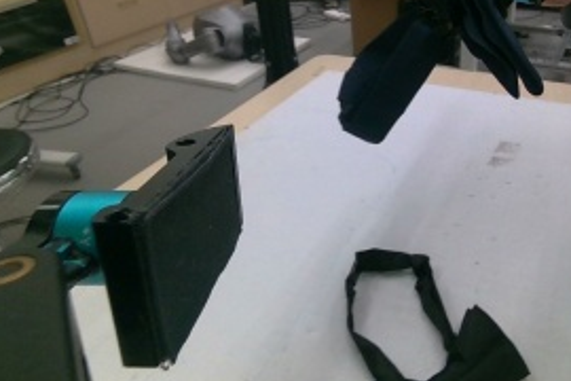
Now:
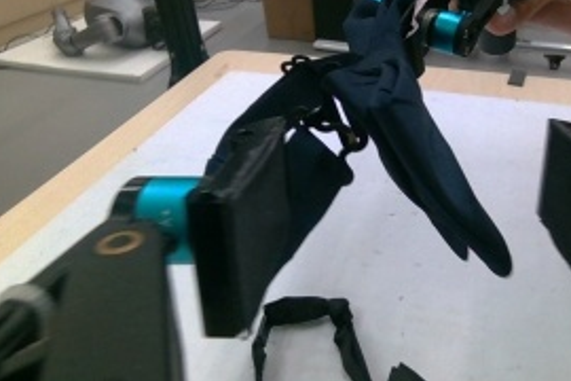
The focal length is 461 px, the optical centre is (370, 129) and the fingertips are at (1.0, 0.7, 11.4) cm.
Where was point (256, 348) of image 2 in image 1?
[349, 284]
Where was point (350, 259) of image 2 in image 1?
[431, 226]
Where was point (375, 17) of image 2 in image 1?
out of view
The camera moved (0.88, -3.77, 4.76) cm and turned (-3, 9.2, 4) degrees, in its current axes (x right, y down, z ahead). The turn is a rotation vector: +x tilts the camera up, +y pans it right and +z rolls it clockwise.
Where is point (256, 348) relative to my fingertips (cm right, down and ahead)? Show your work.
Match in image 1: (349, 284)
Lens distortion: small
Corrected for the turn = (349, 284) rotated by (3, -9.2, -4) degrees = (285, 264)
Shift in y = 264 − 348 = -84 px
Pixels from centre = 264 − 129 = 135 px
Depth = (focal length × move down − pixels from centre × move ahead) / shift = (461 × (-3.77) − 135 × 4.76) / (-84) = (-1737.97 − 642.6) / (-84) = -2380.57 / (-84) = 28.3 cm
Right of the camera ≈ -7.0 cm
Down from the camera ≈ 13.6 cm
Offset = (right, down, depth) − fingertips = (-7.0, 13.6, 28.3) − (1.0, 0.7, 11.4) = (-8.0, 12.9, 16.9) cm
Between the fingers? no
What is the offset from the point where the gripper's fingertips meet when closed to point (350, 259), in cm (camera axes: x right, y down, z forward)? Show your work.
Match in image 1: (431, 226)
Lens distortion: small
Corrected for the turn = (431, 226) rotated by (3, -9.2, -4) degrees = (362, 198)
Shift in y = 198 − 259 = -61 px
Pixels from centre = 198 − 129 = 69 px
Depth = (focal length × move down − pixels from centre × move ahead) / shift = (461 × (-3.77) − 69 × 4.76) / (-61) = (-1737.97 − 328.44) / (-61) = -2066.41 / (-61) = 33.9 cm
Right of the camera = (x − centre x) × depth / focal length = (350 − 370) × 33.9 / 461 = -1.5 cm
Down from the camera = (y − centre y) × depth / focal length = (259 − 129) × 33.9 / 461 = 9.6 cm
Offset = (right, down, depth) − fingertips = (-1.5, 9.6, 33.9) − (1.0, 0.7, 11.4) = (-2.5, 8.9, 22.5) cm
Between the fingers? no
